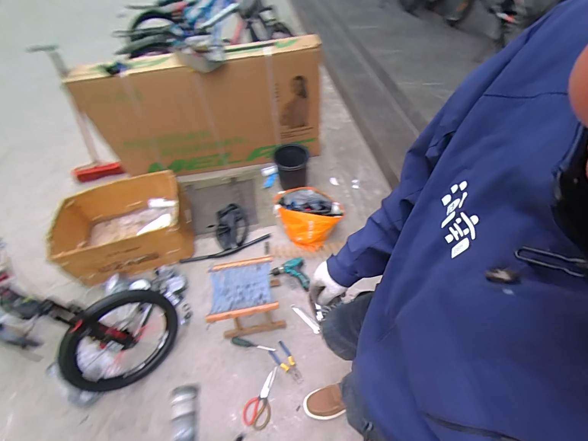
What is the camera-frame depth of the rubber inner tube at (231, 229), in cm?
176.2
